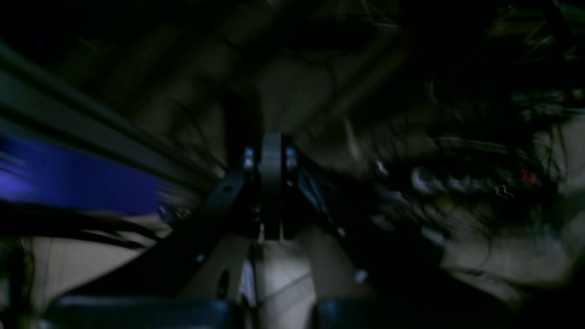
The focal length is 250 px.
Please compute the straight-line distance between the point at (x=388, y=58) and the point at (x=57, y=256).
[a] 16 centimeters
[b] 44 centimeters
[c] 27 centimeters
[b]
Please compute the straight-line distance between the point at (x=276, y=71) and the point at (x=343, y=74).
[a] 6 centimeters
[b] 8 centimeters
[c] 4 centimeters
[b]
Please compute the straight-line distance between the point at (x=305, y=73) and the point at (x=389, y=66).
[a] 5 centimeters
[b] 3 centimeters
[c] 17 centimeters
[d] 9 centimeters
[d]
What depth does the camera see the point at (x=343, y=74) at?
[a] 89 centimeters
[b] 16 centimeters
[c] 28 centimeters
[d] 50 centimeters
[c]
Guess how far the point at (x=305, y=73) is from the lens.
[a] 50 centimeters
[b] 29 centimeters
[b]
